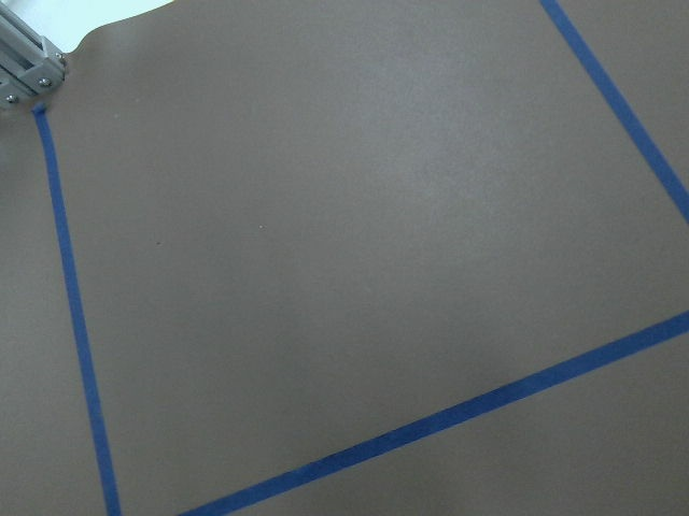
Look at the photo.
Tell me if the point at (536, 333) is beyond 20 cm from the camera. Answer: Yes
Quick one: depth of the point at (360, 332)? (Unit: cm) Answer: 31.7 cm
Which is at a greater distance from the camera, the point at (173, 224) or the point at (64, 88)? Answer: The point at (64, 88)
